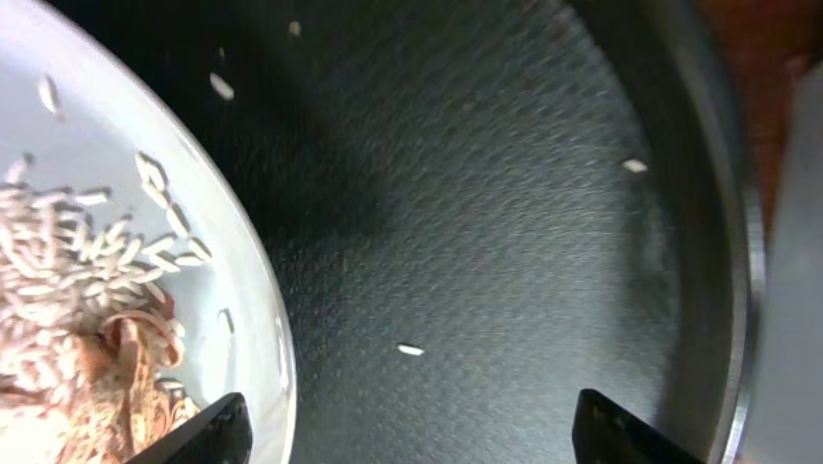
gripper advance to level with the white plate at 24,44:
3 centimeters
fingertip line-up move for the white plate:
Left: 8 centimeters, up: 7 centimeters
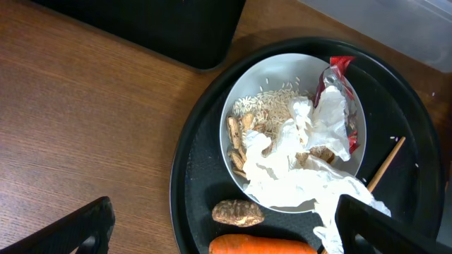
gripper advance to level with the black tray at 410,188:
18 centimeters
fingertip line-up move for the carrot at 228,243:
Right: 0 centimeters, down: 15 centimeters
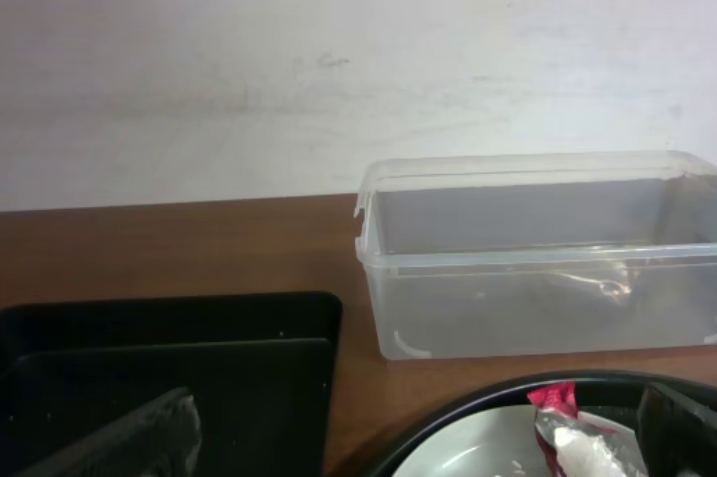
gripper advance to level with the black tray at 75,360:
20 centimeters
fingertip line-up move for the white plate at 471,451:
Right: 3 centimeters, down: 14 centimeters
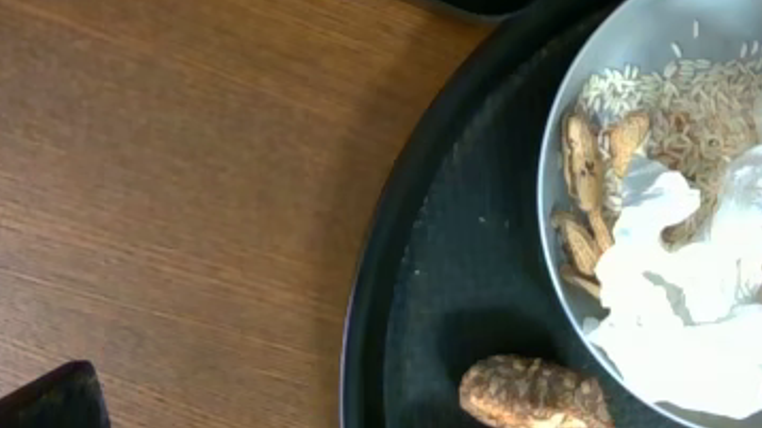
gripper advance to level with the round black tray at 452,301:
14 centimeters
